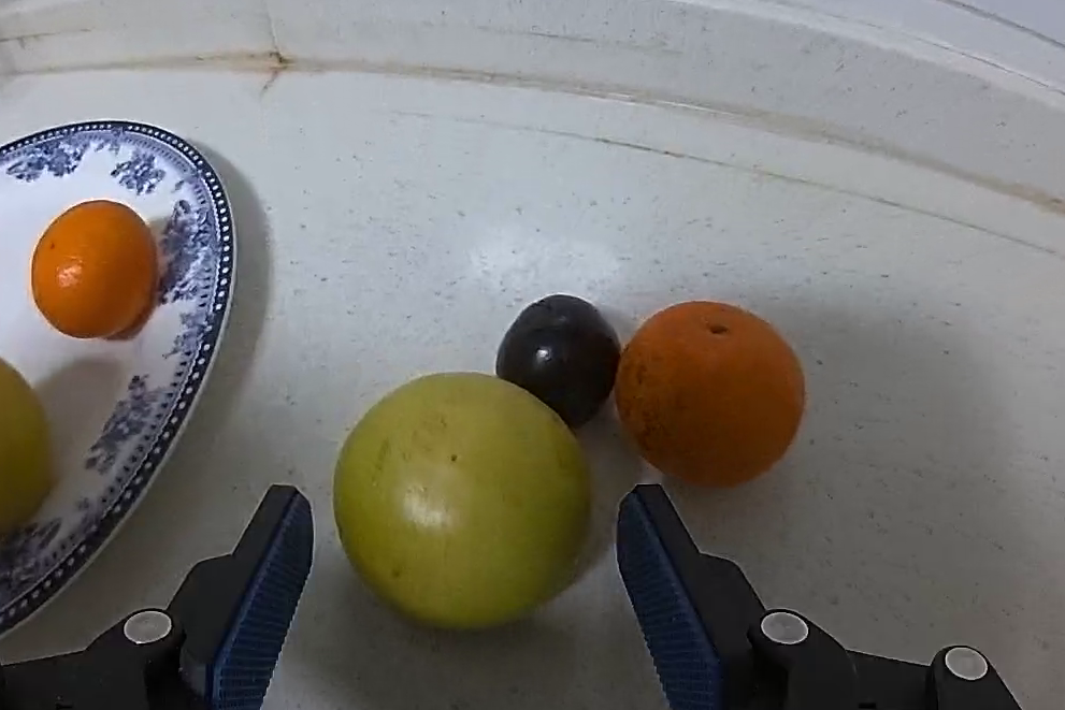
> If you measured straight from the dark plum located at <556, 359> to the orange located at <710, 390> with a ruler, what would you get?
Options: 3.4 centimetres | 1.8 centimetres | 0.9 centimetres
3.4 centimetres
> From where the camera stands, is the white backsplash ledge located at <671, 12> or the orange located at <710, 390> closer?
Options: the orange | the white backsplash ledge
the orange
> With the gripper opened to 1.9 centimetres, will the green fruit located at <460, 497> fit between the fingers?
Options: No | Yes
No
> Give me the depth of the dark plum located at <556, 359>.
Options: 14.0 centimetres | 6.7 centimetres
14.0 centimetres
